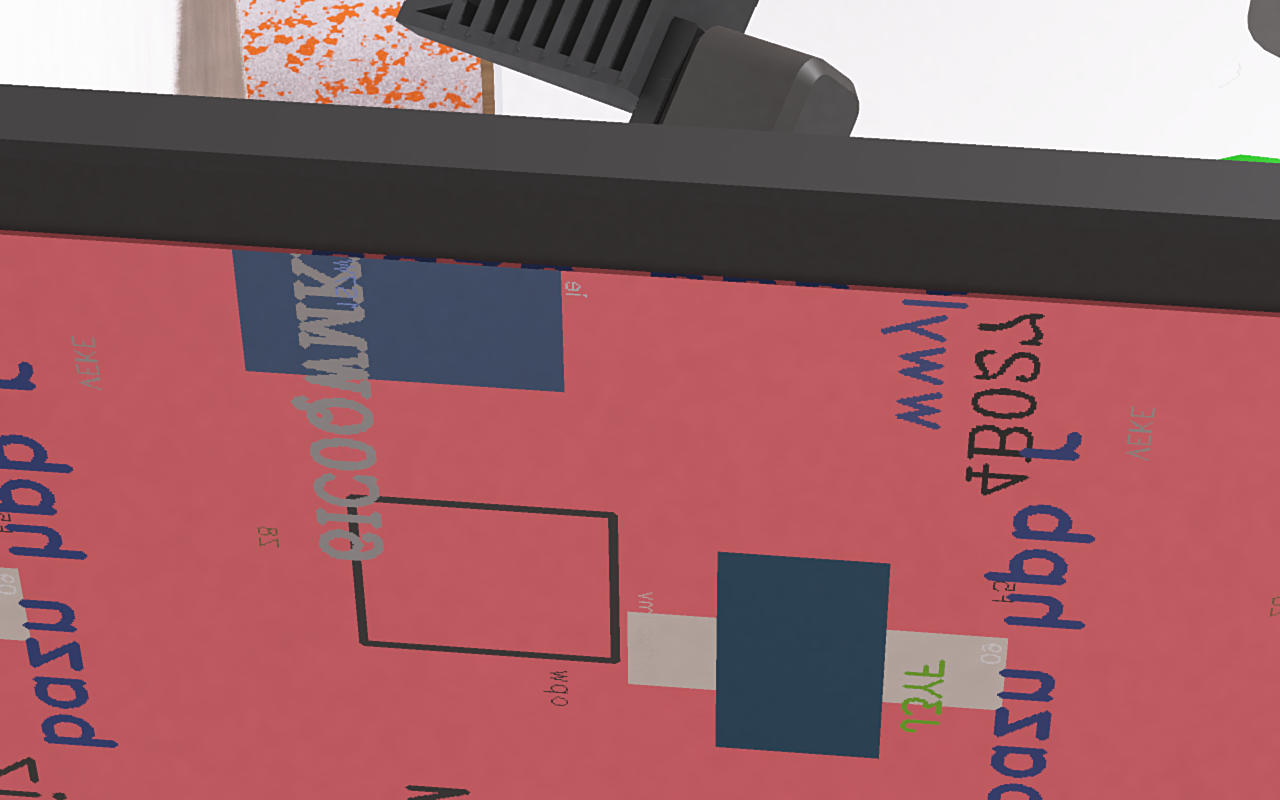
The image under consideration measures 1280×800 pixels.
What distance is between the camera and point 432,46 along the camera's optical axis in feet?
7.632

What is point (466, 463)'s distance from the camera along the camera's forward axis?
0.340 metres

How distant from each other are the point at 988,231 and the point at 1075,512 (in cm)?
3.2

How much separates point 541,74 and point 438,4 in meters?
0.026

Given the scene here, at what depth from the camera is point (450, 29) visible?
82.1 cm

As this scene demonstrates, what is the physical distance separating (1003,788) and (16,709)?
0.286 feet

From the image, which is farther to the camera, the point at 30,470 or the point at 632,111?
the point at 632,111

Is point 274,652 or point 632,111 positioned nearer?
point 274,652

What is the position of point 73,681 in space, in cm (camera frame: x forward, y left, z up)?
(36.7, 5.0, -2.5)

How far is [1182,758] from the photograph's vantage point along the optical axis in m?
0.360

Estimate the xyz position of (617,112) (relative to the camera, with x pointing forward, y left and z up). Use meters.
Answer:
(1.014, 0.005, 0.070)

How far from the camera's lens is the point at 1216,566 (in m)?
0.340

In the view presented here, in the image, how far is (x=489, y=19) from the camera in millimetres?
817

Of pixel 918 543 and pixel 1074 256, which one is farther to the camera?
pixel 918 543

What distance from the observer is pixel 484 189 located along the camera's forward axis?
1.039 ft

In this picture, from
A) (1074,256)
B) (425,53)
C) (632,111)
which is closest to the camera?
(1074,256)

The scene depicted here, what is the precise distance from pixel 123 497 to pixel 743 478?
0.171 feet

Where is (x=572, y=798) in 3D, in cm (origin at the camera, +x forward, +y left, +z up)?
(37.2, 0.6, -3.5)

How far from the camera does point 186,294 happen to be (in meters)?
0.328

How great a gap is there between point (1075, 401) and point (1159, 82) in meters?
0.703

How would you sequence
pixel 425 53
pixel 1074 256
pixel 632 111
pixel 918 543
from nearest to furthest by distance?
pixel 1074 256
pixel 918 543
pixel 632 111
pixel 425 53

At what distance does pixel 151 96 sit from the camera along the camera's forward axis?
12.68 inches

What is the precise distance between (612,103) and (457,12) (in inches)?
1.41
